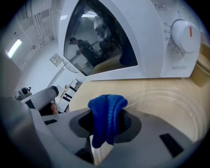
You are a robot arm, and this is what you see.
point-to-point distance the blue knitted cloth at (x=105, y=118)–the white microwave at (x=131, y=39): 14 centimeters
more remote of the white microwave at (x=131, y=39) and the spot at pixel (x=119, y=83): the spot at pixel (x=119, y=83)
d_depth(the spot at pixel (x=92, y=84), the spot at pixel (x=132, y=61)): 19 centimeters
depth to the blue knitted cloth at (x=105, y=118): 8 centimeters
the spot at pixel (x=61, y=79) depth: 196 centimeters
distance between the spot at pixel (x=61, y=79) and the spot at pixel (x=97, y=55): 284 centimeters
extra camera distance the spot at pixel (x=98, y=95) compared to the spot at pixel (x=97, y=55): 7 centimeters
